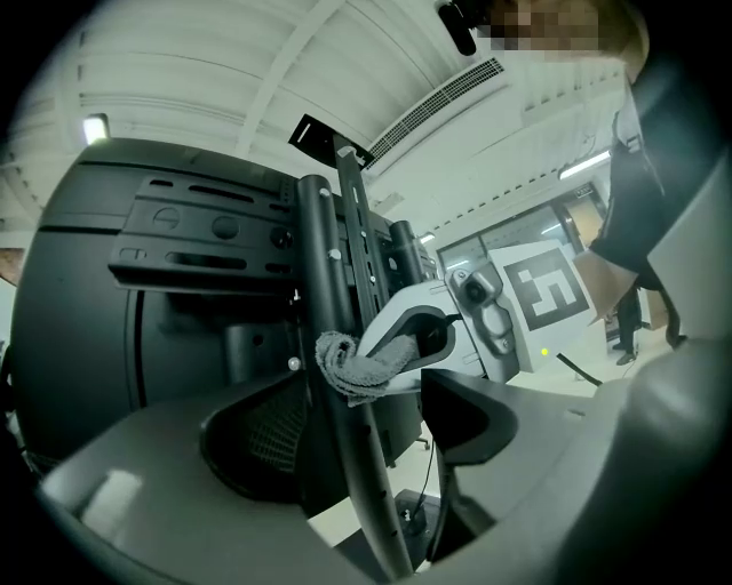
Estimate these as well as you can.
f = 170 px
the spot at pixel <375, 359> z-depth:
4 in
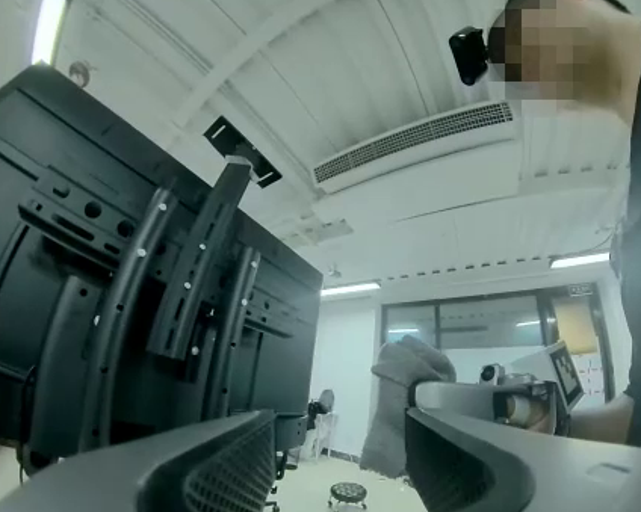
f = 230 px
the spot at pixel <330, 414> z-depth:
119 in
